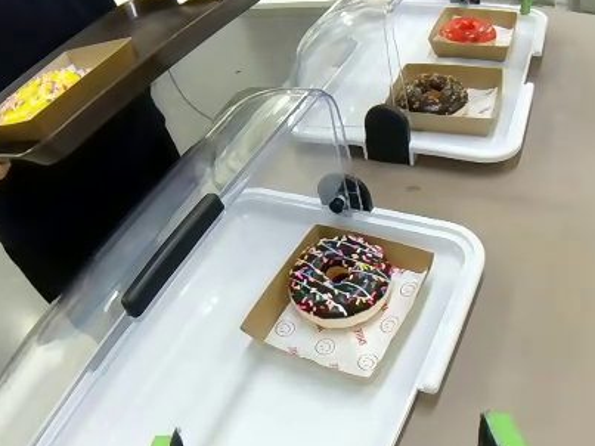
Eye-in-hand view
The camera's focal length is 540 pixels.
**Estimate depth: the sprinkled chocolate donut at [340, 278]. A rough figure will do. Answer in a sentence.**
Relative to the camera, the sprinkled chocolate donut at [340, 278] sits at a depth of 19 inches.

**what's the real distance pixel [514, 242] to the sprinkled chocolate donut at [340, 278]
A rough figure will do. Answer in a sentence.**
Taking depth into account, pixel [514, 242] and the sprinkled chocolate donut at [340, 278] are 7 inches apart.

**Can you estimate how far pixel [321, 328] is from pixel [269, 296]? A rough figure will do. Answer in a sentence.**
The distance of pixel [269, 296] from pixel [321, 328] is about 2 inches.

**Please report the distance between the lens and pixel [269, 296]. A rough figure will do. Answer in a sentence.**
The range from the camera to pixel [269, 296] is 19 inches.

